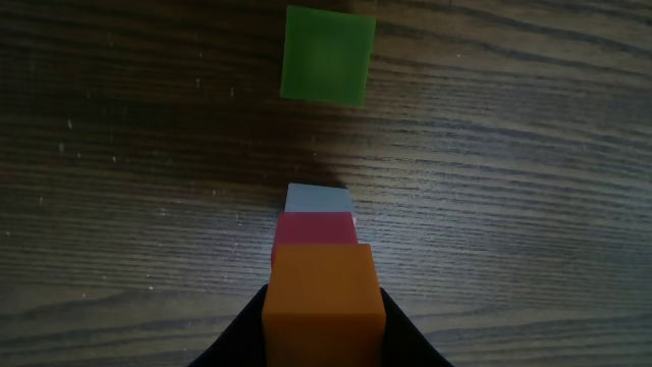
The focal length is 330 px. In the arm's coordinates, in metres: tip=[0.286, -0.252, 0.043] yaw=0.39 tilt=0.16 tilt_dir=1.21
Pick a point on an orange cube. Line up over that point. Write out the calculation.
Orange cube: at (324, 300)
Where the gripper would land: (319, 306)
Error right in the picture: about 0.000 m
Error up in the picture: about 0.015 m
Picture right, in the arm's axes = (cos(yaw), sin(yaw)) = (cos(0.39), sin(0.39)) = (0.925, 0.380)
Picture up, in the arm's axes = (-sin(yaw), cos(yaw)) = (-0.380, 0.925)
Move = error right * picture right + error up * picture up = 0.000 * (0.925, 0.380) + 0.015 * (-0.380, 0.925) = (-0.006, 0.014) m
Target = tip + move = (0.286, -0.252) + (-0.006, 0.014) = (0.280, -0.238) m
Distance to move = sqrt((-0.006)^2 + 0.014^2) = 0.015 m
Lined up before the move (within 0.02 m)? 0.015 < 0.02, so yes
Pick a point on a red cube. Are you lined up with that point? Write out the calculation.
Red cube: at (314, 229)
Where the gripper would land: (319, 306)
Error right in the picture: about -0.002 m
Error up in the picture: about 0.015 m
Picture right, in the arm's axes = (cos(yaw), sin(yaw)) = (cos(0.39), sin(0.39)) = (0.925, 0.380)
Picture up, in the arm's axes = (-sin(yaw), cos(yaw)) = (-0.380, 0.925)
Move = error right * picture right + error up * picture up = -0.002 * (0.925, 0.380) + 0.015 * (-0.380, 0.925) = (-0.008, 0.013) m
Target = tip + move = (0.286, -0.252) + (-0.008, 0.013) = (0.278, -0.239) m
Distance to move = sqrt((-0.008)^2 + 0.013^2) = 0.015 m
Lined up (within 0.02 m)? 0.015 < 0.02, so yes
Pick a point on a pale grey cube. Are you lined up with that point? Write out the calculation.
Pale grey cube: at (317, 197)
Where the gripper would land: (319, 306)
Error right in the picture: about 0.001 m
Error up in the picture: about 0.016 m
Picture right, in the arm's axes = (cos(yaw), sin(yaw)) = (cos(0.39), sin(0.39)) = (0.925, 0.380)
Picture up, in the arm's axes = (-sin(yaw), cos(yaw)) = (-0.380, 0.925)
Move = error right * picture right + error up * picture up = 0.001 * (0.925, 0.380) + 0.016 * (-0.380, 0.925) = (-0.005, 0.015) m
Target = tip + move = (0.286, -0.252) + (-0.005, 0.015) = (0.281, -0.237) m
Distance to move = sqrt((-0.005)^2 + 0.015^2) = 0.016 m
Lined up (within 0.02 m)? 0.016 < 0.02, so yes
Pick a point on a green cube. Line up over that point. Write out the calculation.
Green cube: at (328, 55)
Where the gripper would land: (319, 306)
Error right in the picture: about 0.004 m
Error up in the picture: about 0.068 m
Picture right, in the arm's axes = (cos(yaw), sin(yaw)) = (cos(0.39), sin(0.39)) = (0.925, 0.380)
Picture up, in the arm's axes = (-sin(yaw), cos(yaw)) = (-0.380, 0.925)
Move = error right * picture right + error up * picture up = 0.004 * (0.925, 0.380) + 0.068 * (-0.380, 0.925) = (-0.022, 0.064) m
Target = tip + move = (0.286, -0.252) + (-0.022, 0.064) = (0.264, -0.188) m
Distance to move = sqrt((-0.022)^2 + 0.064^2) = 0.068 m
Lined up before the move (within 0.02 m)? 0.068 >= 0.02, so no
